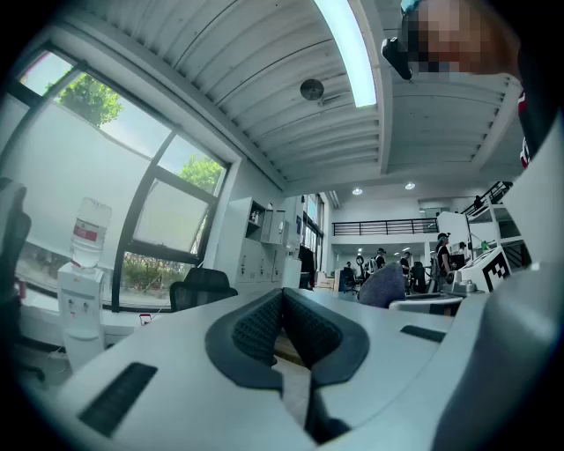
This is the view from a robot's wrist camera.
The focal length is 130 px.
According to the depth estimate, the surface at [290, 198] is 3.4 m from the camera.
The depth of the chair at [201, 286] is 0.9 m.
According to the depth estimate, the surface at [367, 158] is 2.1 m from the camera.
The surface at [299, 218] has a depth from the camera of 3.8 m.
